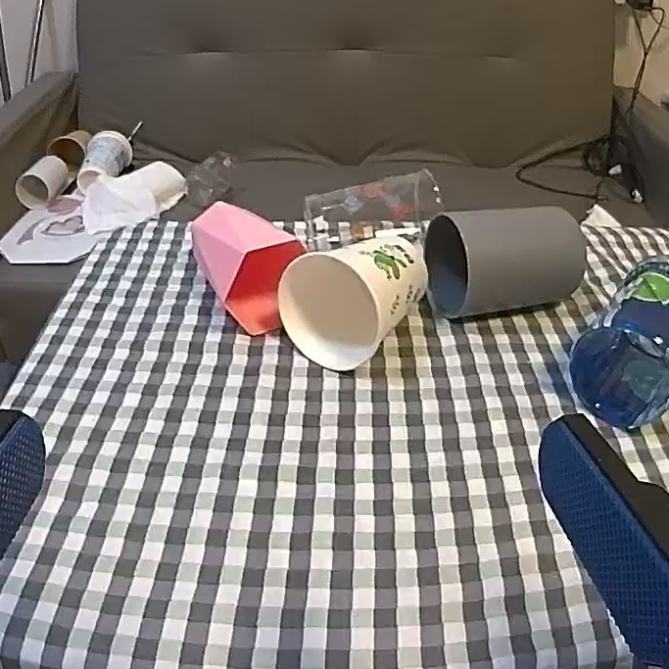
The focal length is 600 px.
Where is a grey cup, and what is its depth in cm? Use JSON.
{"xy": [516, 258], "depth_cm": 36.9}
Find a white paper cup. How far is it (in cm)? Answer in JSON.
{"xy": [342, 298], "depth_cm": 34.5}
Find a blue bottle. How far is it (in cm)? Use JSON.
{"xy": [631, 363], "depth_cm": 28.2}
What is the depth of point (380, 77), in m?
1.171
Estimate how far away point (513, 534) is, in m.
0.244
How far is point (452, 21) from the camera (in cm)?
113.0
